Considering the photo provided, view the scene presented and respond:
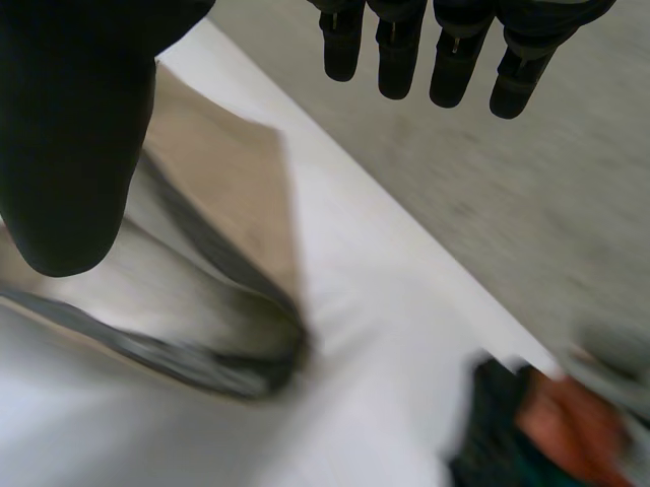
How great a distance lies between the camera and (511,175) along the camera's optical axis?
636mm

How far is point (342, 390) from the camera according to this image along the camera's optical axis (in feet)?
0.98

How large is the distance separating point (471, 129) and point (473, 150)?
0.04m

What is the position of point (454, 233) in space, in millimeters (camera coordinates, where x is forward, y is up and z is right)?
(695, 11, 231)

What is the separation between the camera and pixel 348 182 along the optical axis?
2.182 feet

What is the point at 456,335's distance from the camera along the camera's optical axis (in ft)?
1.60

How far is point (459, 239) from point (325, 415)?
1.631ft

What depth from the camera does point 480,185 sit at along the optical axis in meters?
0.66

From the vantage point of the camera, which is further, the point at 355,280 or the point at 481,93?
the point at 481,93

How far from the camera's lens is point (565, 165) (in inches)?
23.56

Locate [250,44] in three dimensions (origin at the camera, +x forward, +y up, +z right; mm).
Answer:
(841, 415, -151)

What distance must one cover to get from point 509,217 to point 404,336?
35.1 cm

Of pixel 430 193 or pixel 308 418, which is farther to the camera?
pixel 430 193

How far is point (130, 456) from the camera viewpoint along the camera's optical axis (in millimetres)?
190

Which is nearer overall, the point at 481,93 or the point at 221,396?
the point at 221,396

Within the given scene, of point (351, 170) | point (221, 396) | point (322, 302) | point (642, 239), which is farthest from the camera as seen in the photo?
point (351, 170)

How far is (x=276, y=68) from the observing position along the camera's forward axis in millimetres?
818

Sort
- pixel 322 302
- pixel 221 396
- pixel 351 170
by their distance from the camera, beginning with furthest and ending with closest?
pixel 351 170 > pixel 322 302 > pixel 221 396

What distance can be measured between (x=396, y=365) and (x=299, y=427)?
138mm

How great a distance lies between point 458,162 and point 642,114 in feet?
0.82

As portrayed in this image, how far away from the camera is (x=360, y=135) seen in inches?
29.64

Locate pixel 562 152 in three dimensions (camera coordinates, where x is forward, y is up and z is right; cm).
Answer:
(59.8, 13.2, 36.2)

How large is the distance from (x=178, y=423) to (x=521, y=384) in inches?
10.55
